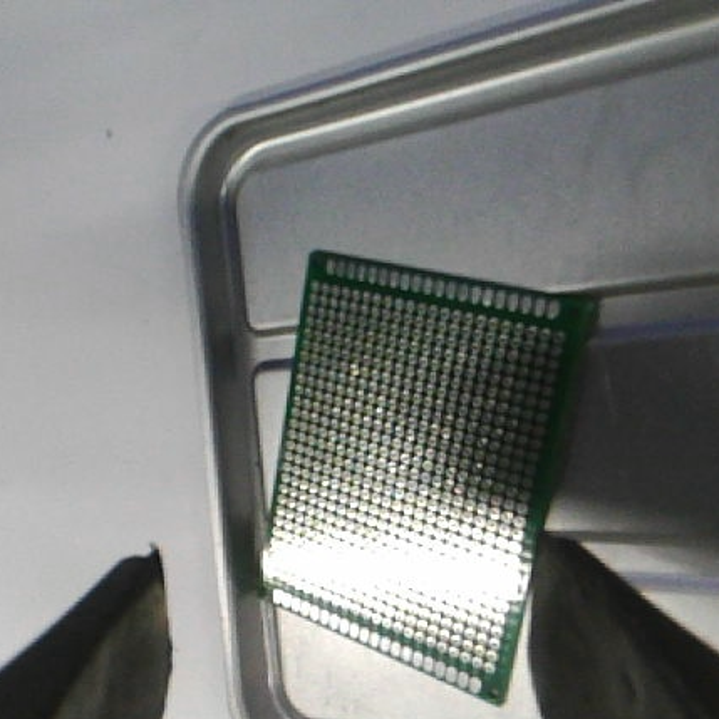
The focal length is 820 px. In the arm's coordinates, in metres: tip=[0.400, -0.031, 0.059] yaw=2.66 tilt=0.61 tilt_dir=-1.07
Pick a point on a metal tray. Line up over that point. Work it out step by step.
Metal tray: at (659, 158)
Where the gripper would land: (483, 537)
Error right in the picture ≈ 0.032 m
Error up in the picture ≈ 0.068 m
Picture right, in the arm's axes = (cos(yaw), sin(yaw)) = (cos(2.66), sin(2.66)) = (-0.886, 0.463)
Picture up, in the arm's axes = (-sin(yaw), cos(yaw)) = (-0.463, -0.886)
Move = error right × picture right + error up × picture up = 0.032 × (-0.886, 0.463) + 0.068 × (-0.463, -0.886) = (-0.060, -0.045) m
Goal = tip + move = (0.400, -0.031) + (-0.060, -0.045) = (0.340, -0.076) m
Distance to move = √((-0.060)² + (-0.045)²) = 0.075 m
Lined up before the move (within 0.02 m)? 0.075 ≥ 0.02, so no
